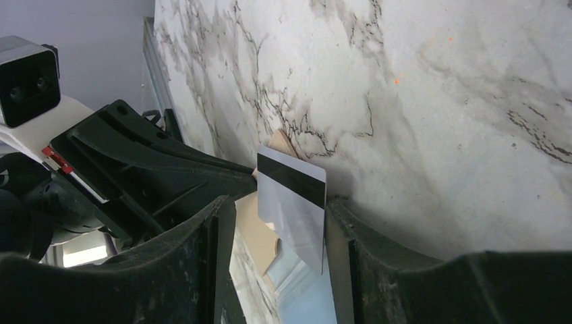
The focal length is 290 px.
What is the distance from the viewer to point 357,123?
13.3 cm

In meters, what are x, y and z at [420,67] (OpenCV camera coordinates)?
(0.047, -0.034, 0.104)

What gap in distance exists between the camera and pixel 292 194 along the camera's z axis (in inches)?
6.79

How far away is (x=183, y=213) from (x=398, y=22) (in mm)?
191

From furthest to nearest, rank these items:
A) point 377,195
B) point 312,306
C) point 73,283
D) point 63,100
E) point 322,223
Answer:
point 63,100, point 312,306, point 322,223, point 377,195, point 73,283

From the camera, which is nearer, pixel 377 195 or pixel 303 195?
pixel 377 195

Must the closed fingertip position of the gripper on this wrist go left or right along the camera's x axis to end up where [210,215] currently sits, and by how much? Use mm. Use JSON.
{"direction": "left", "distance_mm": 24}

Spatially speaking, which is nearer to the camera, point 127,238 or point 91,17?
point 127,238

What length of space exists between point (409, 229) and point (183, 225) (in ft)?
0.285

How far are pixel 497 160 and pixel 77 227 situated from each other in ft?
0.914

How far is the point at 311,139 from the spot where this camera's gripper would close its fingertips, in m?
0.040

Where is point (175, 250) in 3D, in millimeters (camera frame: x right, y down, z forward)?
(-30, 23, 79)

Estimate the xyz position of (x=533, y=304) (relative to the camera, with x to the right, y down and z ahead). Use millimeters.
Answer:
(25, 14, 30)

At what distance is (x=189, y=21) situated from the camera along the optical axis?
0.310 metres

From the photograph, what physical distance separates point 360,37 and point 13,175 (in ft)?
1.001

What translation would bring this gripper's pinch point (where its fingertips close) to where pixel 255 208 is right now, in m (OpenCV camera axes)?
(-0.019, 0.015, 0.072)

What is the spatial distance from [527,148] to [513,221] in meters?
0.022

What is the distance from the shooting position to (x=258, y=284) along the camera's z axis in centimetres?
25.5

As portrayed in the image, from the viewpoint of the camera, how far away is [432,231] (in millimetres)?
109

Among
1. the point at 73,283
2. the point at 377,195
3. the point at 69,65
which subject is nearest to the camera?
the point at 73,283

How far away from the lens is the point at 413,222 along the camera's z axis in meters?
0.115

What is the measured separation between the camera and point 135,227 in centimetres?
21.7

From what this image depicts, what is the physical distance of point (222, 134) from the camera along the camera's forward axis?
274mm

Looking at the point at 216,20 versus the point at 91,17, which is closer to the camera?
the point at 216,20

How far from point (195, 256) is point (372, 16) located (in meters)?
0.111

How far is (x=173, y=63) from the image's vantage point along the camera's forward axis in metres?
0.389

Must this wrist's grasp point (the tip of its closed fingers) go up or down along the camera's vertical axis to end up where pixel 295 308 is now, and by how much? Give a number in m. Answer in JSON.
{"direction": "down", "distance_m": 0.081}
